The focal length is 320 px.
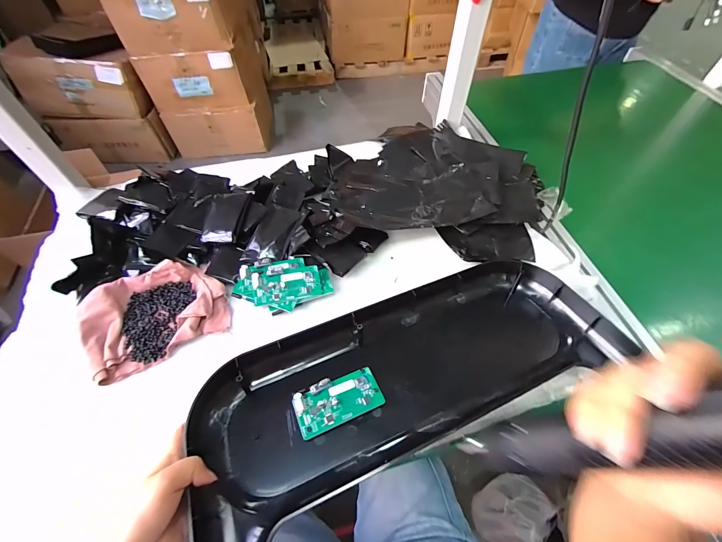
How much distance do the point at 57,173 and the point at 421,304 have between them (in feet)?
2.119

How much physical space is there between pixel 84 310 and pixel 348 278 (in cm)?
35.7

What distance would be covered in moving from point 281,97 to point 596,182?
228.8cm

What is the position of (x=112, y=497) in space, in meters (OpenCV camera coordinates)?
(-0.276, 0.252, 0.360)

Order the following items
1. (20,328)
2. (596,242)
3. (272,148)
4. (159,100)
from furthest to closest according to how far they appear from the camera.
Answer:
(272,148), (159,100), (596,242), (20,328)

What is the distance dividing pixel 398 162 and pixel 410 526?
0.608m

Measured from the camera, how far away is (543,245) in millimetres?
515

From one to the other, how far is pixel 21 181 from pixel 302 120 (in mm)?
1574

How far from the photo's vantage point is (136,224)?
1.670ft

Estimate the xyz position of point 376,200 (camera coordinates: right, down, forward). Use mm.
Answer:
(27, -120, 551)

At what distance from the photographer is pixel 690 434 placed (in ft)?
0.463

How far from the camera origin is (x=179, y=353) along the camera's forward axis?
42.5 cm

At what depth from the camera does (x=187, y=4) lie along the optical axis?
57.35 inches

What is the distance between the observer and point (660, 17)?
96.2cm

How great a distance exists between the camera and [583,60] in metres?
1.060

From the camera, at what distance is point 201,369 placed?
42.0 centimetres

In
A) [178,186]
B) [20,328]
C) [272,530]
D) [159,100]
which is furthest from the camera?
[159,100]

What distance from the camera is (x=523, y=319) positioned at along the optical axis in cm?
61.8

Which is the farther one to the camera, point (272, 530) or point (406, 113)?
point (406, 113)

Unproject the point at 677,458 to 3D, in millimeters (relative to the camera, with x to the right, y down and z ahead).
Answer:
(142, 84, 145)

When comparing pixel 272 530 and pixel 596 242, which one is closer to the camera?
pixel 272 530

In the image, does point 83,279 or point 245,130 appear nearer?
point 83,279

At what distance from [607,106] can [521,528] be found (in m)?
1.302
